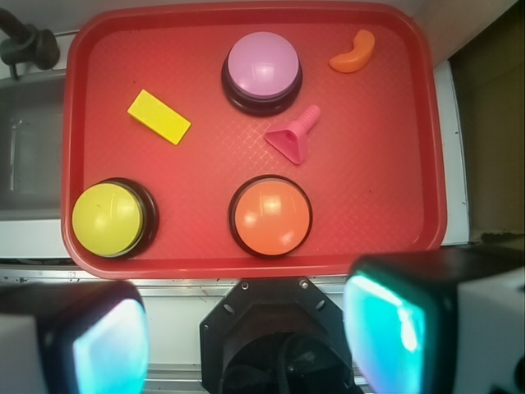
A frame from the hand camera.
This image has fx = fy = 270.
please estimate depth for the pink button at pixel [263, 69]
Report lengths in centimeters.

26.2 centimeters

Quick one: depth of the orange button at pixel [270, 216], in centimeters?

25.1 centimeters

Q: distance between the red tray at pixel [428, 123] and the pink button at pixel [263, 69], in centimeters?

19.1 centimeters

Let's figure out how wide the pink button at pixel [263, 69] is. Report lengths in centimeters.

7.2 centimeters

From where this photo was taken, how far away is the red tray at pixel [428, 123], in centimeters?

28.8 centimeters

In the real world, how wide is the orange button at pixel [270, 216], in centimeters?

7.8 centimeters

